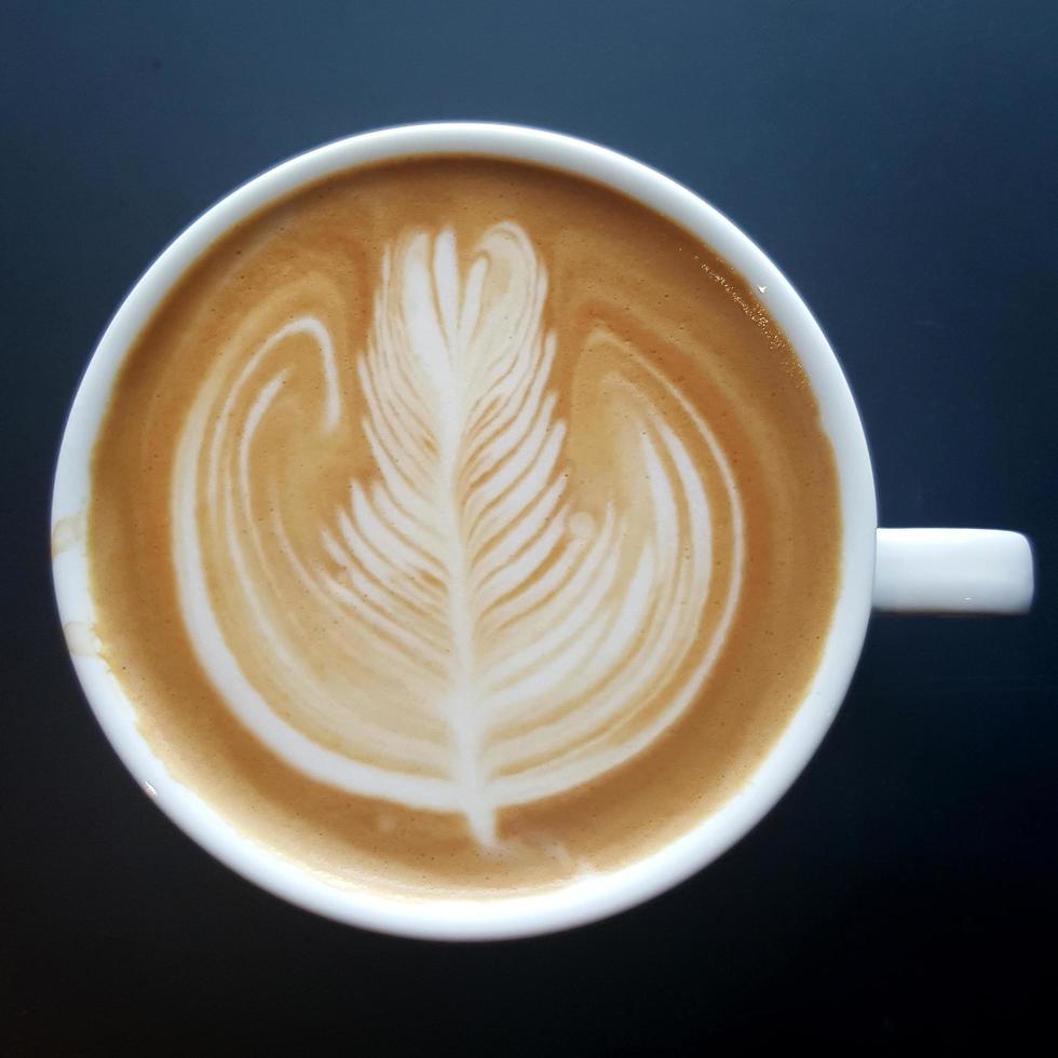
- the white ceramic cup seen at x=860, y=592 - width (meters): 0.10
